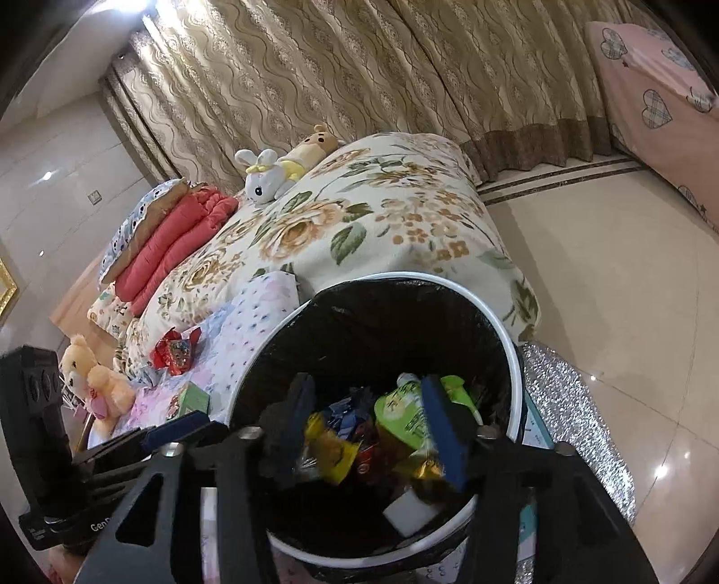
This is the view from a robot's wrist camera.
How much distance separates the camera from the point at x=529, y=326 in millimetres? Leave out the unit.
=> 379
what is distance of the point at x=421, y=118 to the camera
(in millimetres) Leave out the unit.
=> 1110
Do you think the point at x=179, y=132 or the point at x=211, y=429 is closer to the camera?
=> point at x=211, y=429
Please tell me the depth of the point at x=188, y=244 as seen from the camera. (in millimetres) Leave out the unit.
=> 810
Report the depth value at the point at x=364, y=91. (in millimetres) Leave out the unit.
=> 1054
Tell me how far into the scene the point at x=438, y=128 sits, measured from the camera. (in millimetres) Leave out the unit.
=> 1091
